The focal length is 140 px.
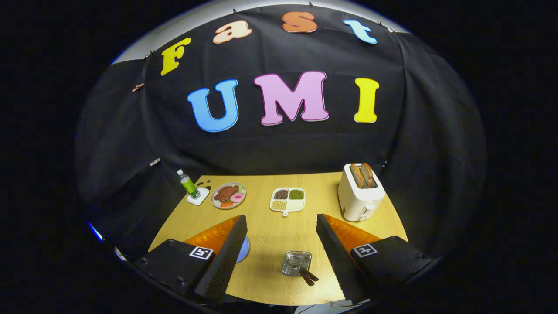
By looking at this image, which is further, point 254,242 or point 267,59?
point 267,59

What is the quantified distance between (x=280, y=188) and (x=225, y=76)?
759 mm

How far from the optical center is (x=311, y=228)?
1.589 ft

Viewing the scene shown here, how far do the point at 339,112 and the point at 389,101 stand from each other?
14.10 inches

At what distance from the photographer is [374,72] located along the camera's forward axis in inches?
19.85

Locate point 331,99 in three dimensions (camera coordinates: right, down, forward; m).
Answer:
(0.253, -0.376, 0.638)

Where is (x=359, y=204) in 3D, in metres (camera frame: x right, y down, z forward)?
(0.253, 0.156, 0.399)

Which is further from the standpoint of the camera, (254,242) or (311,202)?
(311,202)

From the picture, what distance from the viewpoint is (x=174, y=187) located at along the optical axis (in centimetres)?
92.3

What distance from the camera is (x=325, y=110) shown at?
67.6 cm

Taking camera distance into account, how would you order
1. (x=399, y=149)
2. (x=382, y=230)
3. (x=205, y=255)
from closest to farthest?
(x=205, y=255), (x=382, y=230), (x=399, y=149)

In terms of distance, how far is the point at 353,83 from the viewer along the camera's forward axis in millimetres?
572

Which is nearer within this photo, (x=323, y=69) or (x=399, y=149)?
(x=323, y=69)

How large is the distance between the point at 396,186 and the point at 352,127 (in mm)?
579

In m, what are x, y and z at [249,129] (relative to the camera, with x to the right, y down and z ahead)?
(-0.185, -0.212, 0.763)

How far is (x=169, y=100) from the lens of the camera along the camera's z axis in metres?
0.641

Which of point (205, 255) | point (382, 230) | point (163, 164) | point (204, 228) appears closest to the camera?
point (205, 255)

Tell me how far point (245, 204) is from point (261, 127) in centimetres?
46.9

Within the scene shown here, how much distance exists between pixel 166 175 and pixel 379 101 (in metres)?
1.592

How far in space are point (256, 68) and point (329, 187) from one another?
793 millimetres

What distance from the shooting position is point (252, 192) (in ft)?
2.426

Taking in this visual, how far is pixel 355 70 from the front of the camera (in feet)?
1.715
